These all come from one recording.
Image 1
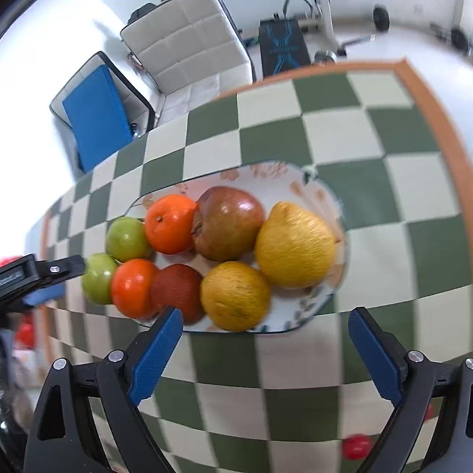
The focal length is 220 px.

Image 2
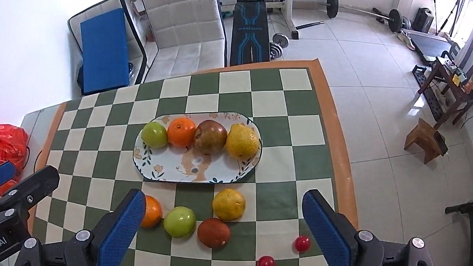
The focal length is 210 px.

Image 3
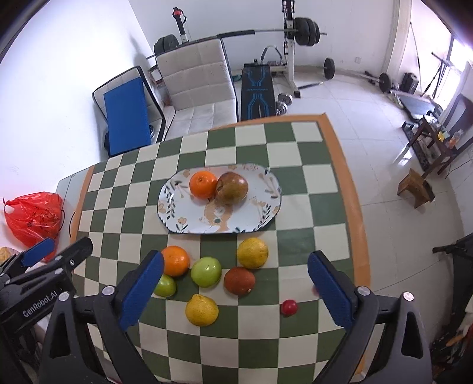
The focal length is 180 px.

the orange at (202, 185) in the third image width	5.7cm
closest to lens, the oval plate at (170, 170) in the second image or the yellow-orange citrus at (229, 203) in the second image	the yellow-orange citrus
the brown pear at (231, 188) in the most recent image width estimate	6.2cm
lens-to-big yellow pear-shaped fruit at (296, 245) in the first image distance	14.6cm
